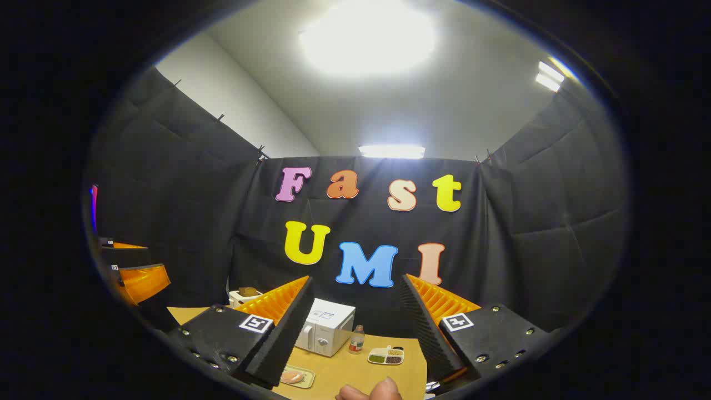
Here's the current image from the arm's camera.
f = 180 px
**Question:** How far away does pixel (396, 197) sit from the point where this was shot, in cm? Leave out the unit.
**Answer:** 109

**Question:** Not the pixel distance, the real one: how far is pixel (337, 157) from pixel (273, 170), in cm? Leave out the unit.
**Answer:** 56

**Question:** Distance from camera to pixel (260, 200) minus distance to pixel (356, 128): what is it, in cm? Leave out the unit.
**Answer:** -138

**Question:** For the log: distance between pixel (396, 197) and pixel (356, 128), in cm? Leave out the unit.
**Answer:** 204

